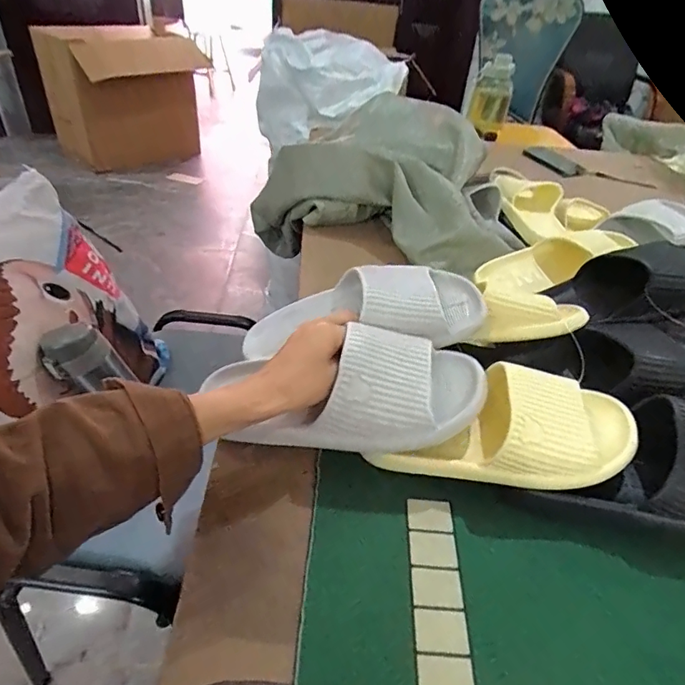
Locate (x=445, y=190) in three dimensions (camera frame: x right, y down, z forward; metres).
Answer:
(0.160, -0.236, 0.748)

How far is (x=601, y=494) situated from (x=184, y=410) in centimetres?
35.4

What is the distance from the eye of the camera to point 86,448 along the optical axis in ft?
1.088

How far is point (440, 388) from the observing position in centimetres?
44.4

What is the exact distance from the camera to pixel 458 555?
0.403m

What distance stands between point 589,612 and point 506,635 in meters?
0.067

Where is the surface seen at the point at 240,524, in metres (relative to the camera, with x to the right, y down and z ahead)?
(-0.086, 0.154, 0.405)

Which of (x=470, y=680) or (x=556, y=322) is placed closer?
(x=470, y=680)

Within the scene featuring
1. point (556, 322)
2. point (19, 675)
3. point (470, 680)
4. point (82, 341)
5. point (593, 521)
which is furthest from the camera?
point (19, 675)

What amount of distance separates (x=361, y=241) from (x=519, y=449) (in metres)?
0.510

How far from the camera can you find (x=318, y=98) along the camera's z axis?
135.3 centimetres

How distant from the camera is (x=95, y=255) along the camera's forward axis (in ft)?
2.473

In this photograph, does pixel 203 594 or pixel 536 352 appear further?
pixel 536 352

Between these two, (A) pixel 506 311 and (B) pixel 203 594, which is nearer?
(B) pixel 203 594

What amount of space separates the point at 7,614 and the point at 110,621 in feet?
1.391

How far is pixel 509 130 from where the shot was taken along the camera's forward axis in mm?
1399

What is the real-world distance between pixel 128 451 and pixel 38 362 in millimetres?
344

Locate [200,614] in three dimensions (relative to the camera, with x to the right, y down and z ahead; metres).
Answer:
(-0.104, 0.200, 0.354)

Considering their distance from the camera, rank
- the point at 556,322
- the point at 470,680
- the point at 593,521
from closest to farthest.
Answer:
the point at 470,680
the point at 593,521
the point at 556,322

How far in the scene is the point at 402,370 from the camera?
0.424m

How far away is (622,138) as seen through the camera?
160.6 cm

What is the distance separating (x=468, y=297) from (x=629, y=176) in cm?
101.3

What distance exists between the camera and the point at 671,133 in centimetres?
144.8
